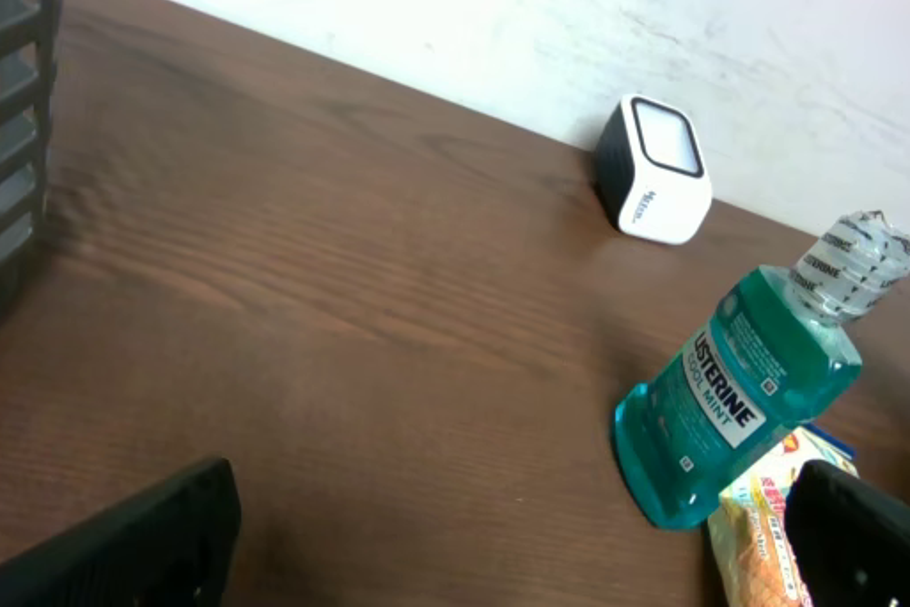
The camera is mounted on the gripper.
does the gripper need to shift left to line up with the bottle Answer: no
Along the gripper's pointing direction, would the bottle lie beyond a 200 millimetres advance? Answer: no
